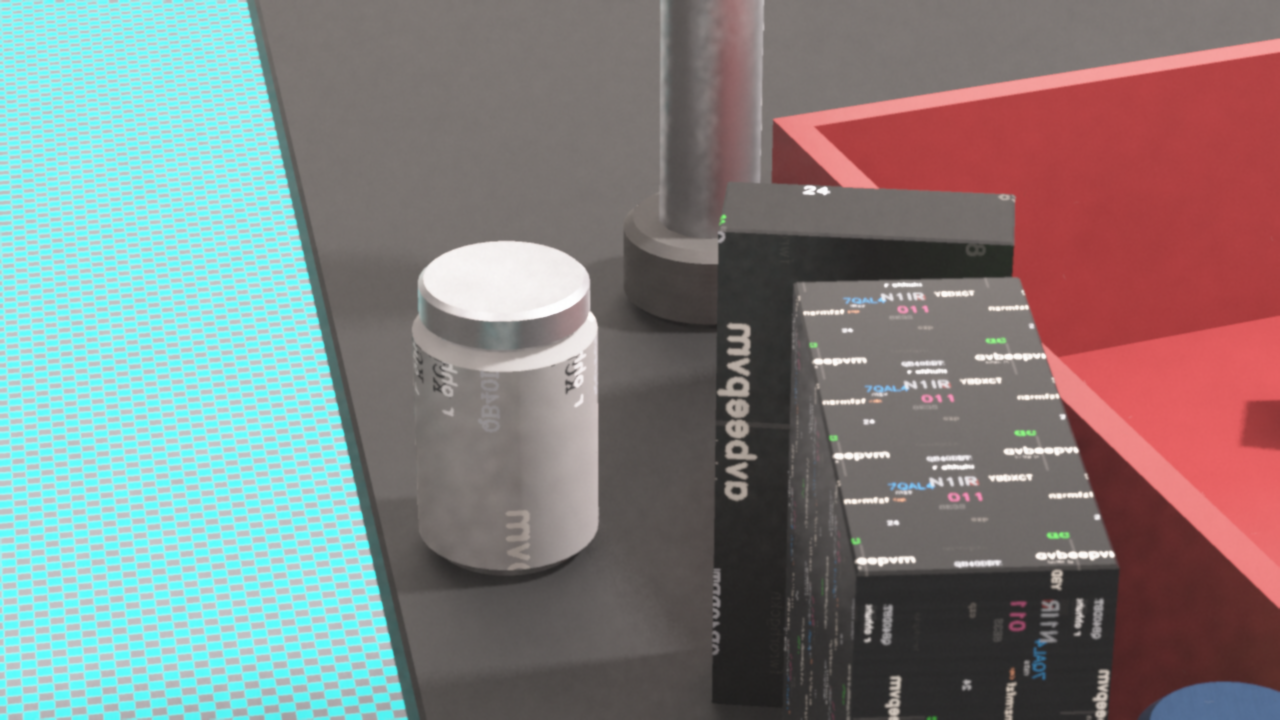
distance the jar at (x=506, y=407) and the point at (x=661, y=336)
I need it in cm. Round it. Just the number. 21
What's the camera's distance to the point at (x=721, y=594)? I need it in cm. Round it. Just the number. 111
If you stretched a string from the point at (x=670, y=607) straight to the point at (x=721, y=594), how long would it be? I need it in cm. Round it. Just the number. 8
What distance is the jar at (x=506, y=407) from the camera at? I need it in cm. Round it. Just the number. 116
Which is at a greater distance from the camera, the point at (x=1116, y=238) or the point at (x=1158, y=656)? point at (x=1116, y=238)
